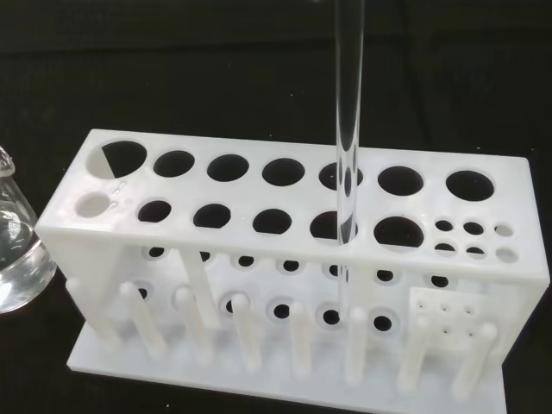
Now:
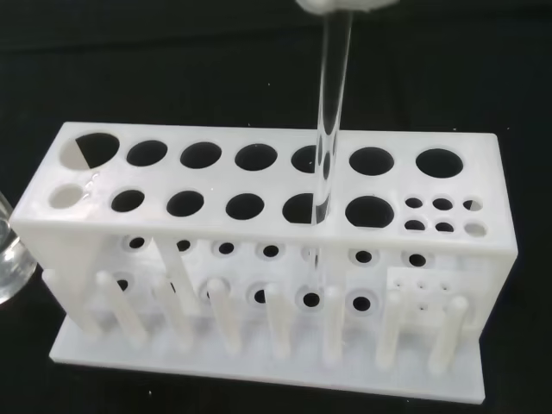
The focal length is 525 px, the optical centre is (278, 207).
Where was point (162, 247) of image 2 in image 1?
[186, 258]
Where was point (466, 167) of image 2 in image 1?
[497, 191]
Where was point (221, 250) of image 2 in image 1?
[240, 262]
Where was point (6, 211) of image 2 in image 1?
[28, 215]
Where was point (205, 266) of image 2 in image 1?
[225, 279]
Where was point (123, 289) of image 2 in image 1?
[144, 298]
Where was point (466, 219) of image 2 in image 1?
[497, 245]
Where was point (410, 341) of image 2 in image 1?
[433, 365]
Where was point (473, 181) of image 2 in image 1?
[505, 206]
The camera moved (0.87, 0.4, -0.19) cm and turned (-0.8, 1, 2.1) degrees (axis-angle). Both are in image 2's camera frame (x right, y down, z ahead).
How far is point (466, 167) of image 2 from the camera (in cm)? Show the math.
Same point in image 1: (497, 191)
Lens distortion: small
Corrected for the turn = (497, 191) rotated by (0.8, -1, -2.1) degrees = (486, 176)
Disparity in x = 486 - 466 = 20 px
Pixels from centre = 486 - 278 = 208 px
Depth = (focal length * move right - pixels from centre * move ahead) / disparity = (525 * 0.87 - 208 * (-0.19)) / 20 = (456.75 - (-39.52)) / 20 = 496.27 / 20 = 24.8 cm
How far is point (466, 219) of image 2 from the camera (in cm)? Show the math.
Same point in image 1: (497, 245)
Lens distortion: small
Corrected for the turn = (497, 245) rotated by (0.8, -1, -2.1) degrees = (487, 230)
Disparity in x = 487 - 466 = 21 px
Pixels from centre = 487 - 278 = 209 px
Depth = (focal length * move right - pixels from centre * move ahead) / disparity = (525 * 0.87 - 209 * (-0.19)) / 21 = (456.75 - (-39.71)) / 21 = 496.46 / 21 = 23.6 cm
